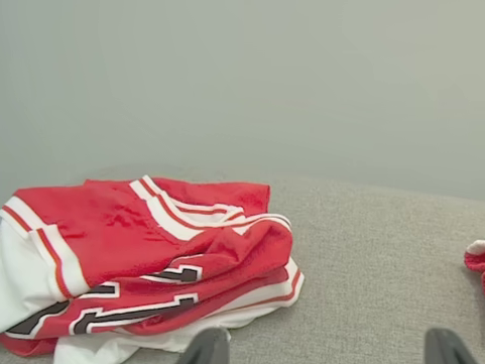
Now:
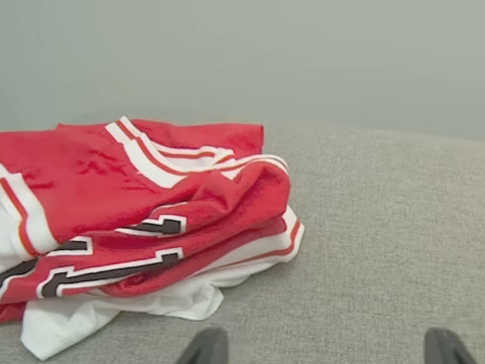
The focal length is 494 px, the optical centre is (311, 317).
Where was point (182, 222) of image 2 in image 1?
[198, 271]
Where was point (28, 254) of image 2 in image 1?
[63, 296]
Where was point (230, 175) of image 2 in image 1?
[240, 231]
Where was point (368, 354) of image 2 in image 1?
out of view
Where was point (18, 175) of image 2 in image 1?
[53, 226]
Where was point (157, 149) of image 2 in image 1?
[176, 205]
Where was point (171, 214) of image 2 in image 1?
[189, 264]
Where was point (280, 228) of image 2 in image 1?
[283, 277]
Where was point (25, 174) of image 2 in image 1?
[60, 226]
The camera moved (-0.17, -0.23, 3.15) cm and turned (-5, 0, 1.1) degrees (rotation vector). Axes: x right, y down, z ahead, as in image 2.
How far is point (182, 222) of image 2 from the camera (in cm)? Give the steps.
Match in image 1: (198, 271)
Lens distortion: small
Without the rotation = (198, 271) rotated by (5, 0, -1.1) degrees = (195, 229)
Disparity in x = 195 - 182 = 13 px
Pixels from centre = 195 - 311 = -116 px
Depth = (focal length * move right - pixels from centre * move ahead) / disparity = (494 * (-0.17) - (-116) * 3.15) / 13 = (-83.98 - (-365.4)) / 13 = 281.42 / 13 = 21.6 cm
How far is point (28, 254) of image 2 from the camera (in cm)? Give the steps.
Match in image 1: (63, 296)
Lens distortion: small
Without the rotation = (63, 296) rotated by (5, 0, -1.1) degrees = (60, 257)
Disparity in x = 60 - 28 = 32 px
Pixels from centre = 60 - 311 = -251 px
Depth = (focal length * move right - pixels from centre * move ahead) / disparity = (494 * (-0.17) - (-251) * 3.15) / 32 = (-83.98 - (-790.65)) / 32 = 706.67 / 32 = 22.1 cm
